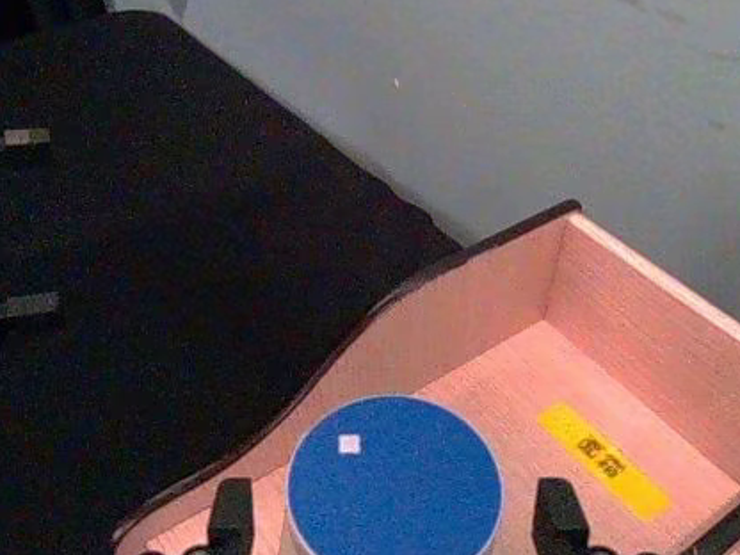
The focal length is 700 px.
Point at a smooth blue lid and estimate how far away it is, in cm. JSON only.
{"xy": [392, 481], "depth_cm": 14.8}
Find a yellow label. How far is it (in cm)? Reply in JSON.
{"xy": [598, 454], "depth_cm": 23.9}
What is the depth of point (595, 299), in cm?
25.4
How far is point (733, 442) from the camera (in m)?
0.22
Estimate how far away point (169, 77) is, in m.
0.63
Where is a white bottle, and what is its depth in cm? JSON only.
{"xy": [388, 543], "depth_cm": 14.1}
